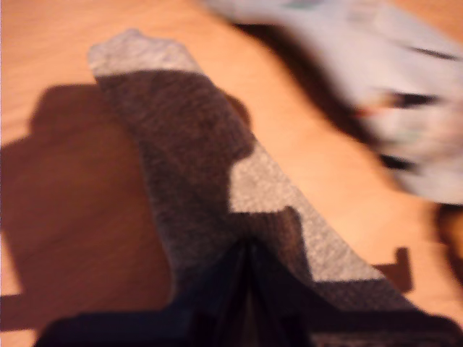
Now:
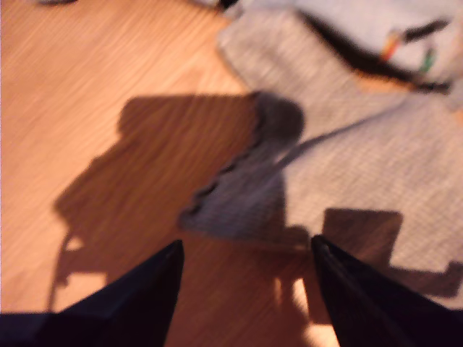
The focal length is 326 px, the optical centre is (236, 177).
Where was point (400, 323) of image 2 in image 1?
on the gripper
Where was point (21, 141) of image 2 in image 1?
out of view
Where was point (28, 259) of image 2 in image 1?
out of view
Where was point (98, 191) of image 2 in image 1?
out of view
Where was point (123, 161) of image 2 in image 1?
out of view
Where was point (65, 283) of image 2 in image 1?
out of view
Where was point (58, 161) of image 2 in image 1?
out of view
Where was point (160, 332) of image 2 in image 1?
on the gripper
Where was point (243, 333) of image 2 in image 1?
out of view
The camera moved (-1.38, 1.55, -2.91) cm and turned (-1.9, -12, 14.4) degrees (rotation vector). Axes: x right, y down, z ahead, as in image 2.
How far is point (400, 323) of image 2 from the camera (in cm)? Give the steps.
In image 1: it moves with the camera, so can't triangulate
Depth by eye ~ 7.3 cm
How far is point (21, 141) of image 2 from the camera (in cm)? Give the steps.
In image 1: out of view, so can't triangulate
Depth by eye ~ 18.8 cm
